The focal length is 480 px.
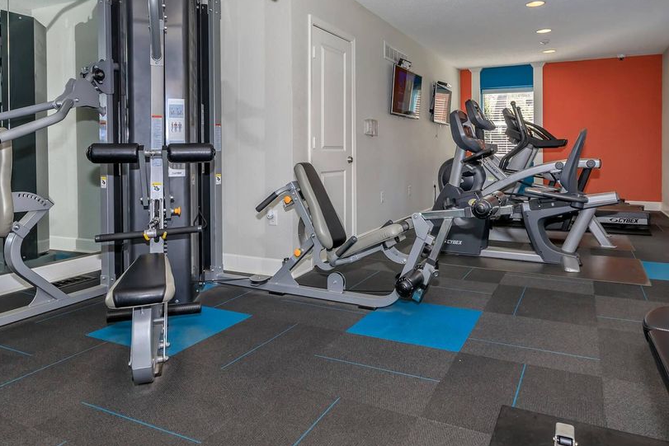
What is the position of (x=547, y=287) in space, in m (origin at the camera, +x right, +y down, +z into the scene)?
(1.58, 0.47, 3.73)

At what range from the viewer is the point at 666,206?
768cm

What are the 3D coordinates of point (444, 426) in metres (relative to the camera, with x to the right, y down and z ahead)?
(0.39, 0.73, 1.82)

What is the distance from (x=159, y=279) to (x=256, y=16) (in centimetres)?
265

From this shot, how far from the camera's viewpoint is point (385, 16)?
5.45 metres

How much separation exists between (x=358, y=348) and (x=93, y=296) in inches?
74.4

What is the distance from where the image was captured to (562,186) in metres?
4.57

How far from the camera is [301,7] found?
384 cm

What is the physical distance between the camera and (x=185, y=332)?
273 centimetres

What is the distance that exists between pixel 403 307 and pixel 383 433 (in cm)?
147

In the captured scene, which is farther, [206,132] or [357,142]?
[357,142]

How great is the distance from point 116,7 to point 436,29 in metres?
4.06

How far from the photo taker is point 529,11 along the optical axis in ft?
17.4

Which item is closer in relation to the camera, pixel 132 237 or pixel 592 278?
pixel 132 237

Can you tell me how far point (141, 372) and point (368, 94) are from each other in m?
3.95

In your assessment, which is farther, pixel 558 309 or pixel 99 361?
pixel 558 309

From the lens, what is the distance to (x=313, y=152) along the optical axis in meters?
4.13

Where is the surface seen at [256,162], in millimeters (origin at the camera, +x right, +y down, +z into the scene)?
(-653, -509, 4008)

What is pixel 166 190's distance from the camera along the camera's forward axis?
2.80 metres

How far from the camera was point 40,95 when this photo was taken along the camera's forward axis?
3.87 meters

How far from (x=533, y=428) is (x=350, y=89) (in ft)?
12.1

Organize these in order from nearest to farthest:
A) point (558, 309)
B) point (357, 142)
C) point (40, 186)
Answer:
point (558, 309) < point (40, 186) < point (357, 142)

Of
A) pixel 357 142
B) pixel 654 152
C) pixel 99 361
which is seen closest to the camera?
pixel 99 361
